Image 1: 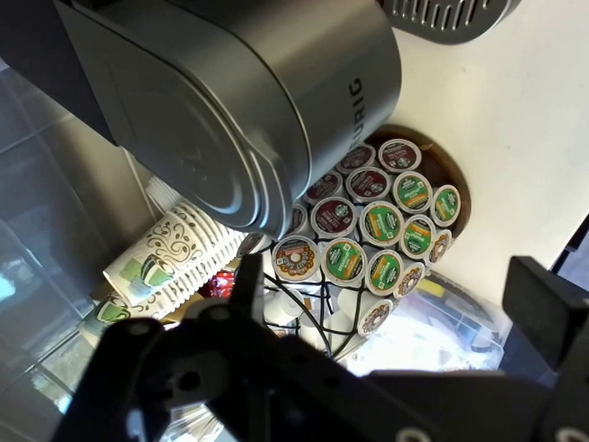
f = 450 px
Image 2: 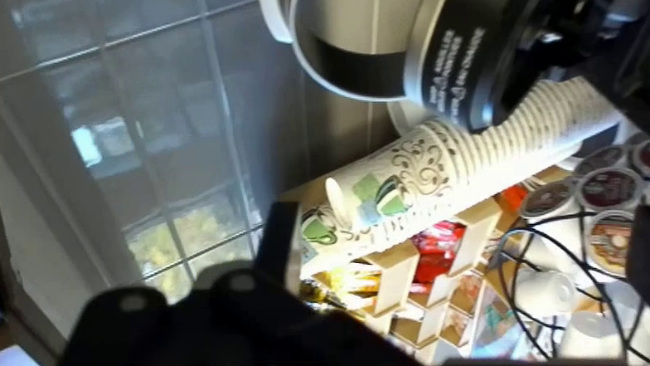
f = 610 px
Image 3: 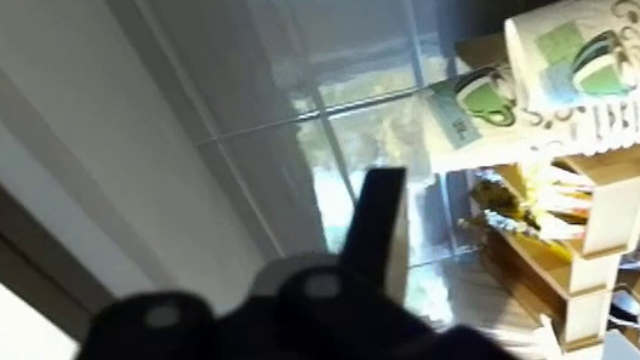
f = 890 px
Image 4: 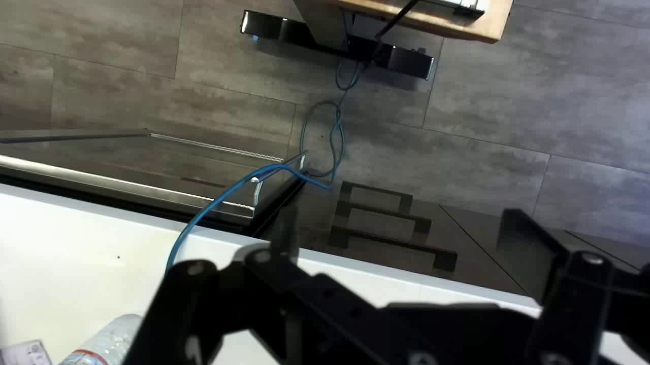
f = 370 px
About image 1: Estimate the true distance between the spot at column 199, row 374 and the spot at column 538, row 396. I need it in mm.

77

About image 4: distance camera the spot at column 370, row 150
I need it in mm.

1246

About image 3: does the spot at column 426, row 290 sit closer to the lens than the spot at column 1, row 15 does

no

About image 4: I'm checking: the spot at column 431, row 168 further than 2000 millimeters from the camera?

no

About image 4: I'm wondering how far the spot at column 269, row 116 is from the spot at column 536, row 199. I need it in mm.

933

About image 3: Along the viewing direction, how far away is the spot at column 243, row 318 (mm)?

121

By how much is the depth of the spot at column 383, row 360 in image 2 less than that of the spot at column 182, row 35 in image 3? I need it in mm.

705

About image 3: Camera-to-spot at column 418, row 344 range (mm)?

98

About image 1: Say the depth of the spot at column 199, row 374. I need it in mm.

115

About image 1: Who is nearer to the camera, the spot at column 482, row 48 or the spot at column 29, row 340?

spot at column 482, row 48

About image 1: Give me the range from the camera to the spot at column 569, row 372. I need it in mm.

87

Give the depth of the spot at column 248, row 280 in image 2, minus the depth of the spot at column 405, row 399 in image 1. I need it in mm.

29

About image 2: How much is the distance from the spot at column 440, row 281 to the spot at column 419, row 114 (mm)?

406

